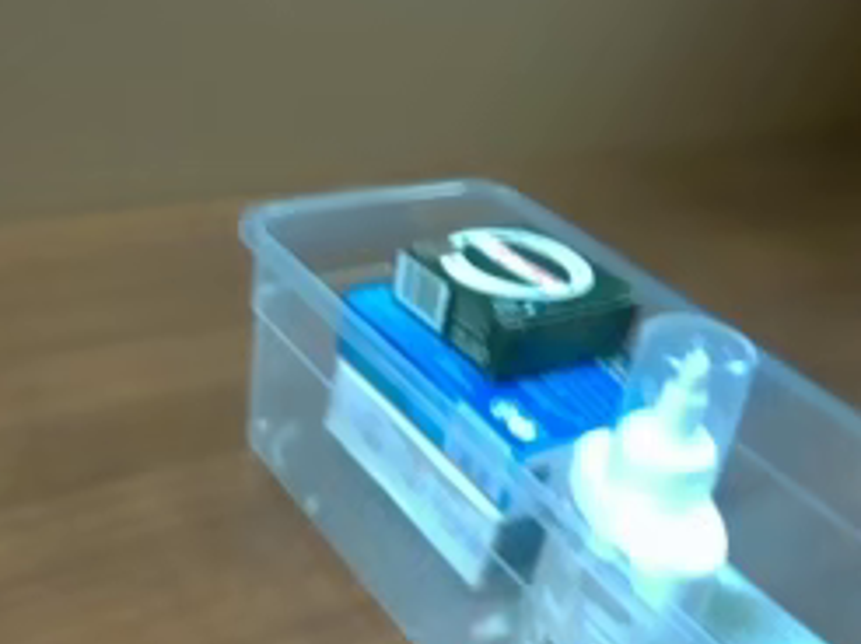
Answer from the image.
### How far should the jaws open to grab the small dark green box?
I'd estimate 7.7 cm.

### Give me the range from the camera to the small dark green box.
The small dark green box sits about 39.1 cm away.

